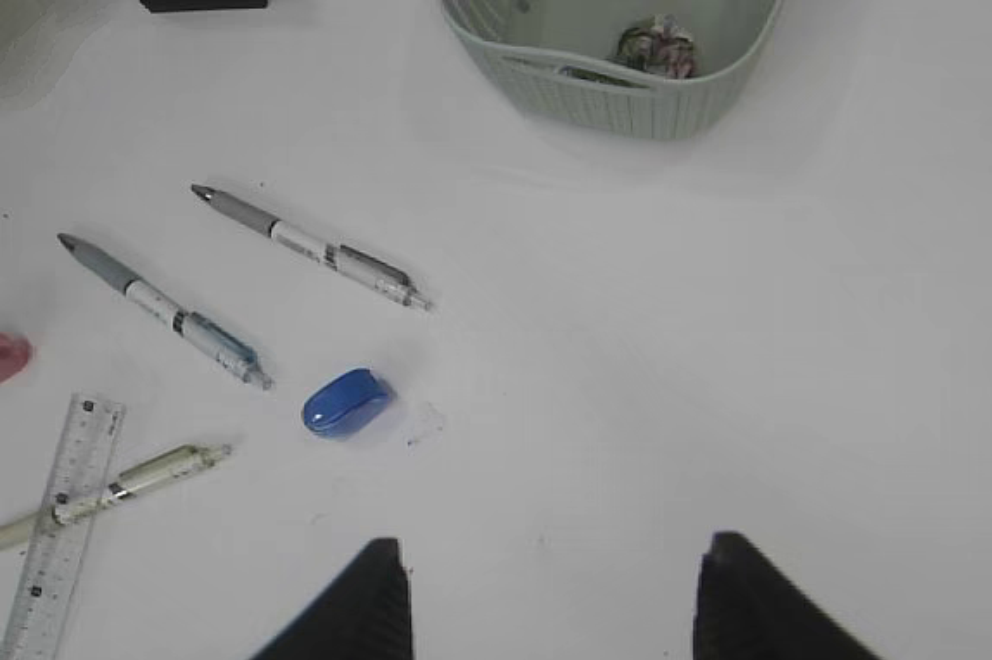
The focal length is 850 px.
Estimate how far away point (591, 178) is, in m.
0.447
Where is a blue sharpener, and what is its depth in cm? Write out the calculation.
Position in the image: (348, 398)
Opposite edges: (311, 431), (381, 378)
Size in the image = sqrt((381 - 311)**2 + (431 - 378)**2) = 88 px
Actual size ~ 4.3 cm
Depth = focal length * actual size / size in the image = 850 * 4.3 / 88 = 41.5 cm
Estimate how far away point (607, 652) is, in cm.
41.2
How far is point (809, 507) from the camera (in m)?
0.410
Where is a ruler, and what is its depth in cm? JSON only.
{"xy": [49, 553], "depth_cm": 44.8}
